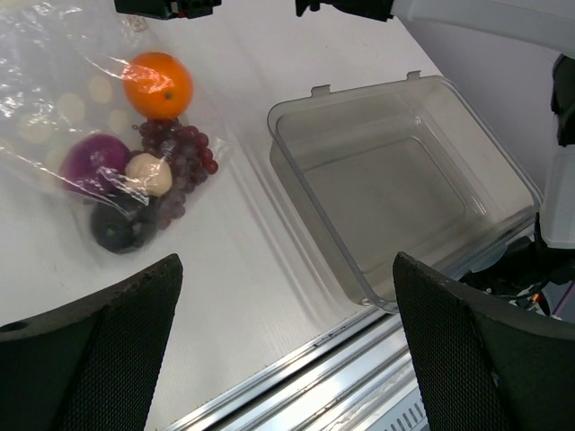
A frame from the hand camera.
**i need the depth for the tub at pixel (500,154)
I need it in cm.**
63.6 centimeters

**i need the depth for pixel (299,119)
I need it in cm.**
50.2 centimeters

**i need the depth for pixel (354,350)
I need it in cm.**
44.9 centimeters

**i need the depth for pixel (76,322)
I need it in cm.**
7.8 centimeters

